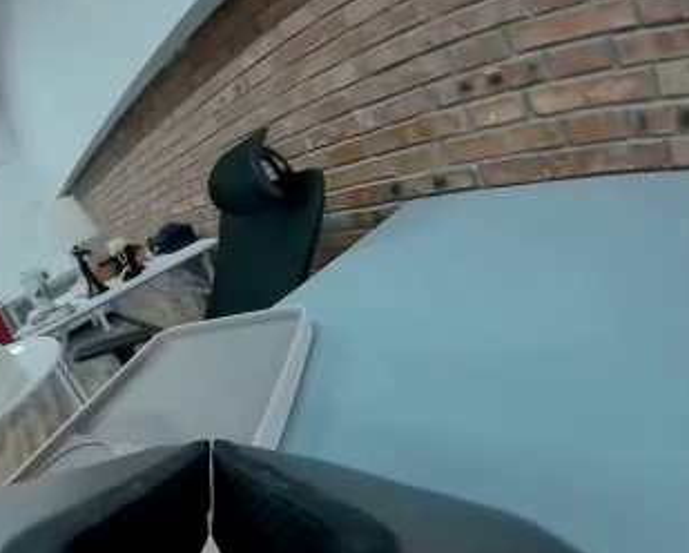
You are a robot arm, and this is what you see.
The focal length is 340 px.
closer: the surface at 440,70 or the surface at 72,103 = The surface at 440,70.
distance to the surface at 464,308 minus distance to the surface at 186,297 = -1.41 m.
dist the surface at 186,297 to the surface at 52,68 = 1.59 m.
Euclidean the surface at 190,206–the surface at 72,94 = 0.95 m.
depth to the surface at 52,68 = 1.21 m.
